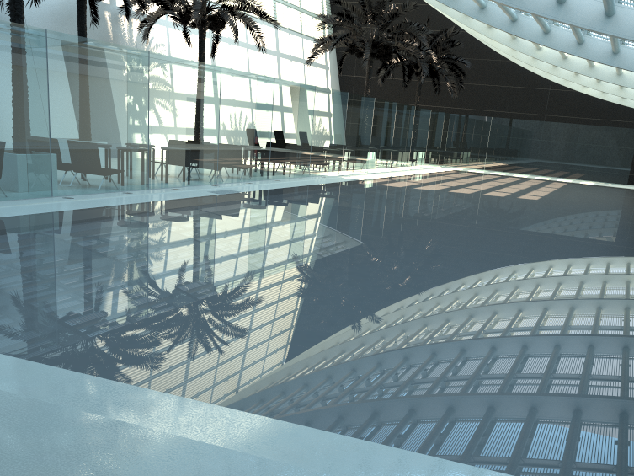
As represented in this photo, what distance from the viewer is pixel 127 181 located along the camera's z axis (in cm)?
1506

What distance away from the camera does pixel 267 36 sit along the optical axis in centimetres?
3541

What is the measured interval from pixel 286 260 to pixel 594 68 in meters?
20.8

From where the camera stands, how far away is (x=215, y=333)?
19.1ft

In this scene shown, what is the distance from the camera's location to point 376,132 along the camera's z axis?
29.2 meters

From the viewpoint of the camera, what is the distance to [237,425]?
400cm

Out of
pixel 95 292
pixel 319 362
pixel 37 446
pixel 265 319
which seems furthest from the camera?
pixel 95 292

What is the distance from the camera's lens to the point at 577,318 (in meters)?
7.46

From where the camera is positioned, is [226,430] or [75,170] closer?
[226,430]

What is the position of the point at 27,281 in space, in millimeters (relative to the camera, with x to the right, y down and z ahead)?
(-2739, 418, 7033)

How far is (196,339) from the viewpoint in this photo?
5613 mm

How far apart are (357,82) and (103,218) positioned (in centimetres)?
3309

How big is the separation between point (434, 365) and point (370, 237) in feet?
21.6

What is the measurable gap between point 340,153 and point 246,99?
23.3 feet

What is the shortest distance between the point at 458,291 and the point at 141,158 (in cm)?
904

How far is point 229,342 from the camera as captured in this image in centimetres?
562

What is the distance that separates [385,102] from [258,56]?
7.51 m

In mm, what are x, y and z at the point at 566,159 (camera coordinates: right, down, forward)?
(12455, -3815, 37919)

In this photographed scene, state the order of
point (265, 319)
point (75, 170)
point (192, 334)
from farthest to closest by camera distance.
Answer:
1. point (75, 170)
2. point (265, 319)
3. point (192, 334)

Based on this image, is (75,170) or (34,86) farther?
(75,170)

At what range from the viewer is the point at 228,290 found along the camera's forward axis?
739 centimetres

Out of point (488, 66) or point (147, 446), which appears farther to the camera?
point (488, 66)

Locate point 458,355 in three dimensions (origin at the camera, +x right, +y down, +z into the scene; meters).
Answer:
(1.13, 0.92, 5.78)
